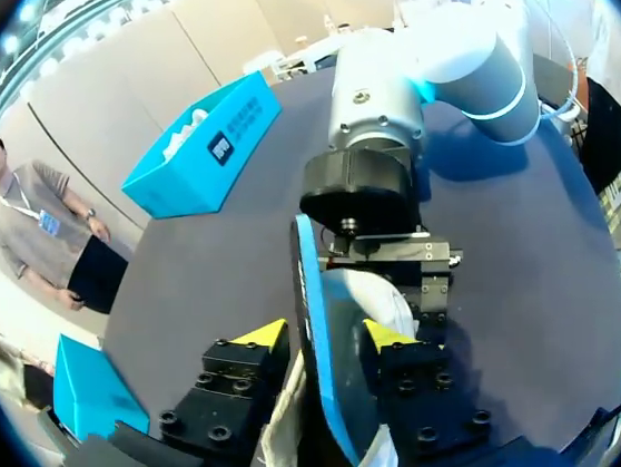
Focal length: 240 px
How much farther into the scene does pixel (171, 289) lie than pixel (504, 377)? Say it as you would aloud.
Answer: twenty-four centimetres
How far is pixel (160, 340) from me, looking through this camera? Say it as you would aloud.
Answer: thirty-one centimetres
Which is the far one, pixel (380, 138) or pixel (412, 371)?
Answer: pixel (380, 138)
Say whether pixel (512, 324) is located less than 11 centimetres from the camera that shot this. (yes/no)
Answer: no
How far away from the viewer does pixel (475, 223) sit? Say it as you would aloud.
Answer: twenty-two centimetres
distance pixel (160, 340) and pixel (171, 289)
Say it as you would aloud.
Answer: ten centimetres
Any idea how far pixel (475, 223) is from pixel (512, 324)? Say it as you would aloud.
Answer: twelve centimetres
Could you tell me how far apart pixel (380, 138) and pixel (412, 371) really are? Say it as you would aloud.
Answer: sixteen centimetres
